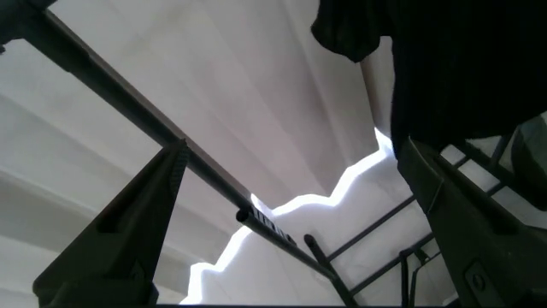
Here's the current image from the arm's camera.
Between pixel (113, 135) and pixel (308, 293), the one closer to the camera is pixel (113, 135).
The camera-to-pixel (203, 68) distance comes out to 0.591 m.
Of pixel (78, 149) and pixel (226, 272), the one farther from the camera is pixel (226, 272).
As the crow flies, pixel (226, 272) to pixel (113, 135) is 0.779 m.
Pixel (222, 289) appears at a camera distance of 1.139 m.
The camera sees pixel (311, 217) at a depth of 1.154 m.
